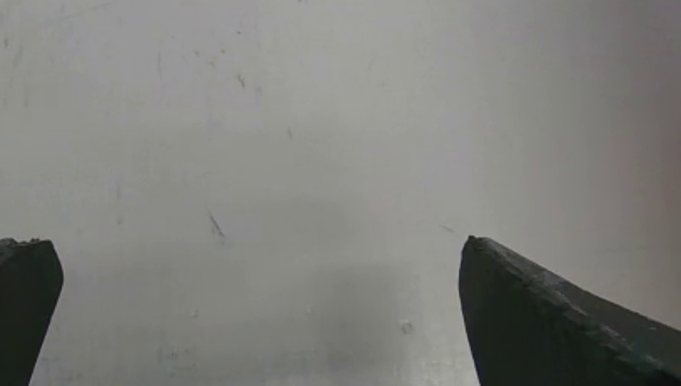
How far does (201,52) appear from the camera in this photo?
0.21 meters

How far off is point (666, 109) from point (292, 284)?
12.4 cm

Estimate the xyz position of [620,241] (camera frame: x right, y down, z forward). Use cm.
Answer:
(7.8, 1.3, 21.5)

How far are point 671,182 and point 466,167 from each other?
60 millimetres

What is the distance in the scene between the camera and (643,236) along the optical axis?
8.50 inches

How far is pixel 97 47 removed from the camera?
0.691 ft

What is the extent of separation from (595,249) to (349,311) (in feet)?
0.23

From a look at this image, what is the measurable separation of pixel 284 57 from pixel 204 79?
0.082 ft

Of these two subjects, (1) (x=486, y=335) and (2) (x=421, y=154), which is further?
(2) (x=421, y=154)

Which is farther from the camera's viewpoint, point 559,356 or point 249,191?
point 249,191

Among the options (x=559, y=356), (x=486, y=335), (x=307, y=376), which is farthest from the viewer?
(x=307, y=376)

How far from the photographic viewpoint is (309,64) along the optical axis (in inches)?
8.56

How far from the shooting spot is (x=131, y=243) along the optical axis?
0.648 ft

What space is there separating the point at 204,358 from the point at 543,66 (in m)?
0.13

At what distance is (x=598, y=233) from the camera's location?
21.5cm

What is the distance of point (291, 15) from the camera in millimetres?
221

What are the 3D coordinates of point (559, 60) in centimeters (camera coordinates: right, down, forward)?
(6.6, -4.0, 22.6)

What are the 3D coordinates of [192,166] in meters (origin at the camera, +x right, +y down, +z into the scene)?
(-0.043, -0.008, 0.205)

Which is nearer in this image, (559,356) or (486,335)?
(559,356)

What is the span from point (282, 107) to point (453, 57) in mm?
54

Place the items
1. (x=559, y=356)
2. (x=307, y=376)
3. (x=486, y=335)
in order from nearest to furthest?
(x=559, y=356) < (x=486, y=335) < (x=307, y=376)

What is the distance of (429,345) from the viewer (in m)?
0.20

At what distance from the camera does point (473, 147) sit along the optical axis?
0.22 m
